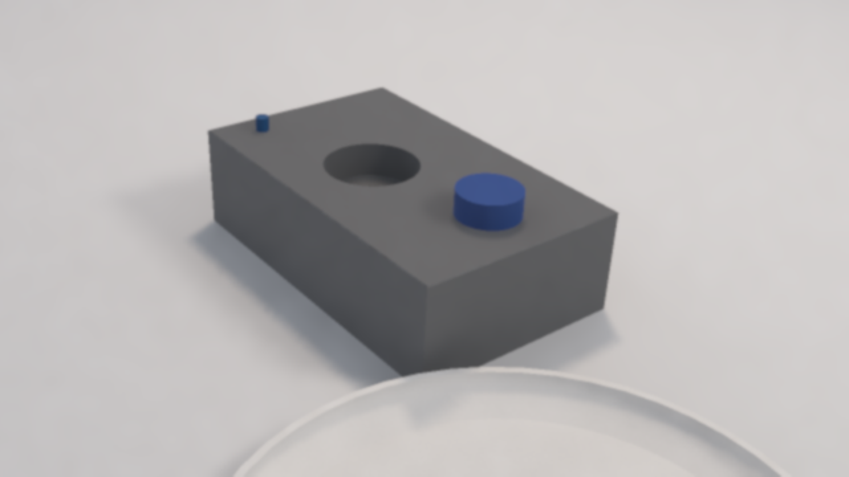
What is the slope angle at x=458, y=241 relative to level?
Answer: 0 degrees
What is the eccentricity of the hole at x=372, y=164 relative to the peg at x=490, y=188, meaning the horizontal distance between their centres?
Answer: 0.06 m
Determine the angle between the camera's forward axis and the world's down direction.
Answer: 60 degrees
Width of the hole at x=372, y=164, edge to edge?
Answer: 0.04 m
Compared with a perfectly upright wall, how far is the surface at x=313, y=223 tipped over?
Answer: 0 degrees
